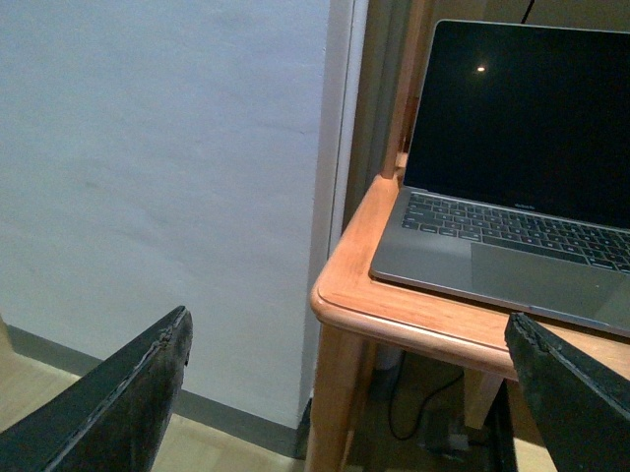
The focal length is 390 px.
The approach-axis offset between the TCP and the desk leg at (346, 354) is 18 cm.
